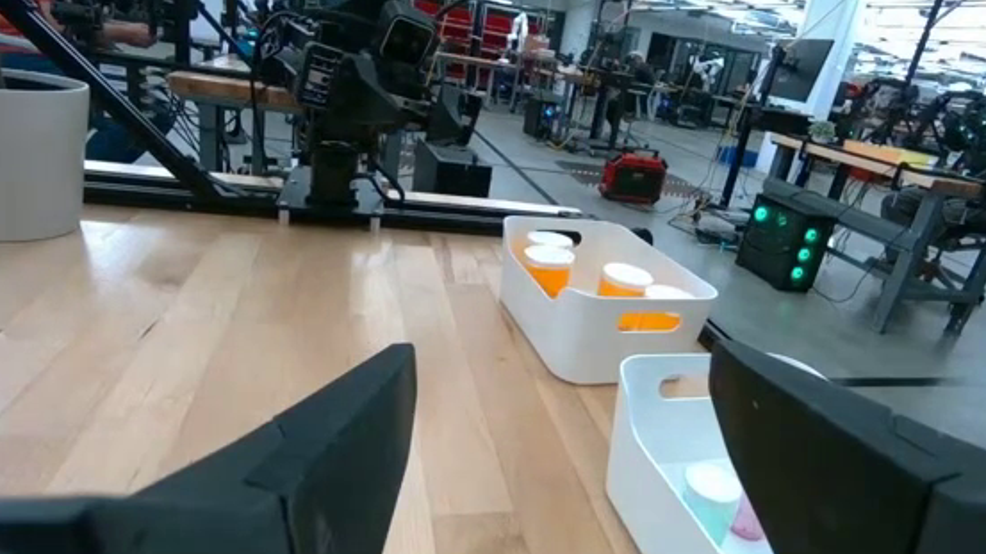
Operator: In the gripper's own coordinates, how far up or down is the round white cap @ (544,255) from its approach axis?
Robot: Down: 4.7 inches
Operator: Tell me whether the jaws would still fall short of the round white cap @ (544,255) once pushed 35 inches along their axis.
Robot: No
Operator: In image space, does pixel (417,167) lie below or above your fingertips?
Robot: Above
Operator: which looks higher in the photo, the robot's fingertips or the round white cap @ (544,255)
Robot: The round white cap @ (544,255)
